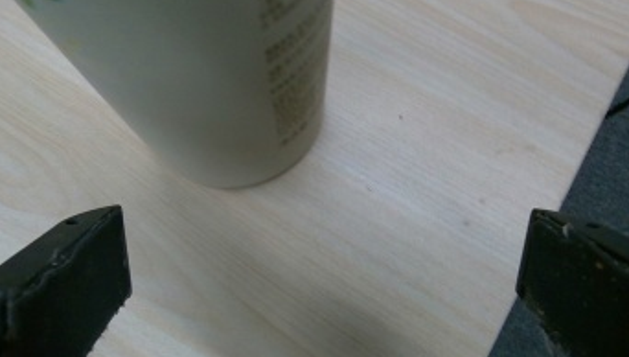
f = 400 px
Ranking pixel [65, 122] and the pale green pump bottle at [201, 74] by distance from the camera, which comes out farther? Pixel [65, 122] is more distant.
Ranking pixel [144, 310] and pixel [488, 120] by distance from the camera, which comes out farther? Pixel [488, 120] is more distant.
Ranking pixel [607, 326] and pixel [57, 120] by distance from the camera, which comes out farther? Pixel [57, 120] is more distant.
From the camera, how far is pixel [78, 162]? 16.6 centimetres, roughly.
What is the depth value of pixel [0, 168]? That's 16.4 centimetres.
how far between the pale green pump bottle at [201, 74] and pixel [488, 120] Best guess: 13.2 centimetres.
